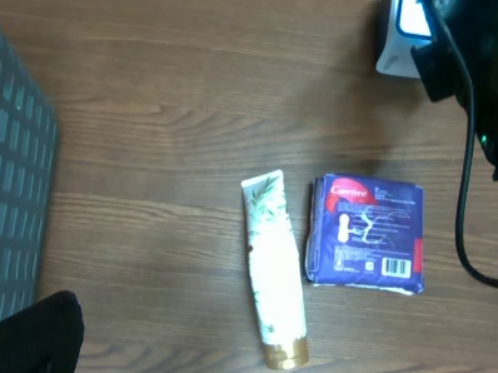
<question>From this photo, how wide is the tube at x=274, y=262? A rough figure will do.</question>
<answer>2in</answer>
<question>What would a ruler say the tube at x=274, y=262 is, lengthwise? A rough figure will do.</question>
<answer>8in</answer>
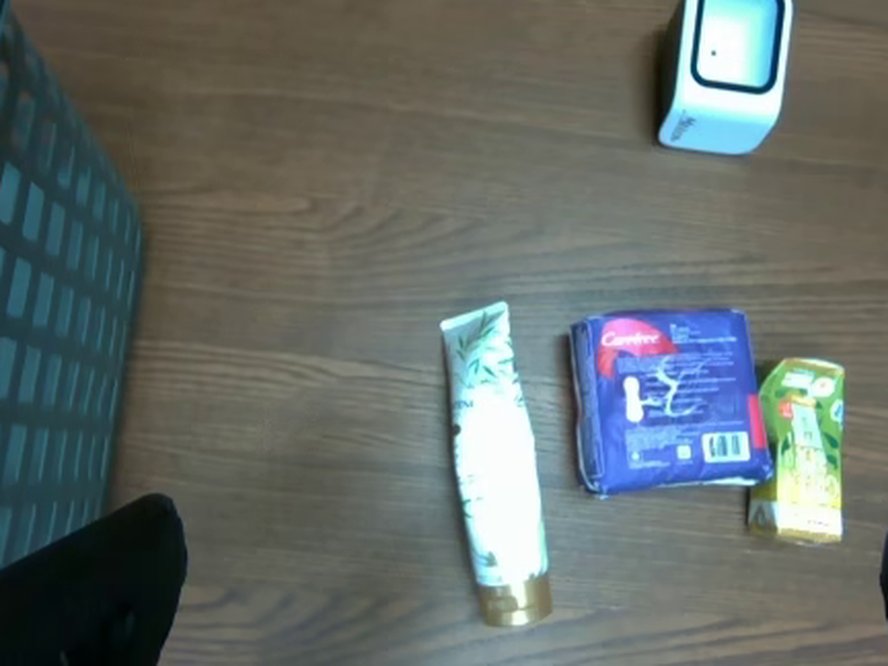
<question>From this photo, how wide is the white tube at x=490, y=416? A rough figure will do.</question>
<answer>2in</answer>
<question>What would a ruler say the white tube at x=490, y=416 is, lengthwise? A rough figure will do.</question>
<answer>8in</answer>
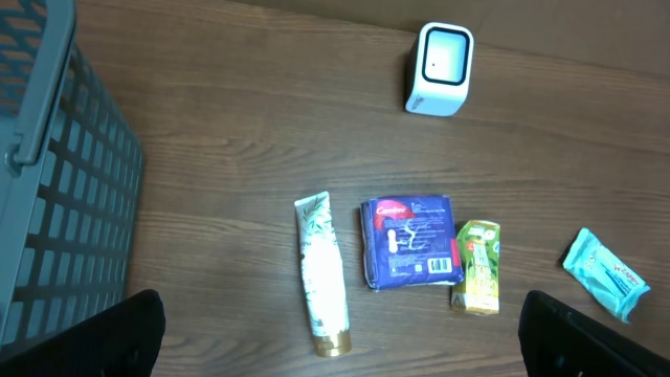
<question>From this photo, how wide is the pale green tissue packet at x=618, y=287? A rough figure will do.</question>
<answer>3in</answer>
